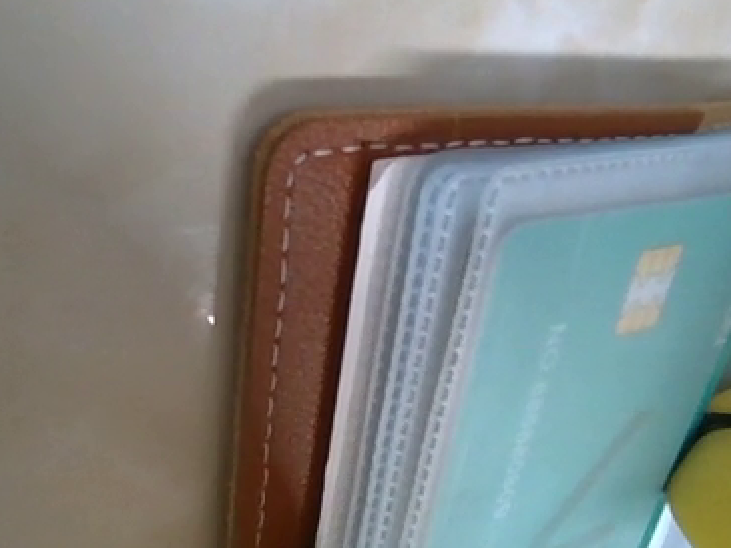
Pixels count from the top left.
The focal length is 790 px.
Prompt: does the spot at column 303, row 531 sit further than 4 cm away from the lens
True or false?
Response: True

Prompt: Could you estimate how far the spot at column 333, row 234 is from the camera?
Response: Approximately 7.4 cm

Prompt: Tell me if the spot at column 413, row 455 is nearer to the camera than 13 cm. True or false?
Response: True

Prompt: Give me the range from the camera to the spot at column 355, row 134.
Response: Approximately 7.1 cm

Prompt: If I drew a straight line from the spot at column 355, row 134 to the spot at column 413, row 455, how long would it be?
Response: Approximately 3.6 cm

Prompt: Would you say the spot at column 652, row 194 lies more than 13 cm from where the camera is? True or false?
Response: False

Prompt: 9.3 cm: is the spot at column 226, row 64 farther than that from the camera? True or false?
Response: False

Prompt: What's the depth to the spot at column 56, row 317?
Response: Approximately 6.5 cm

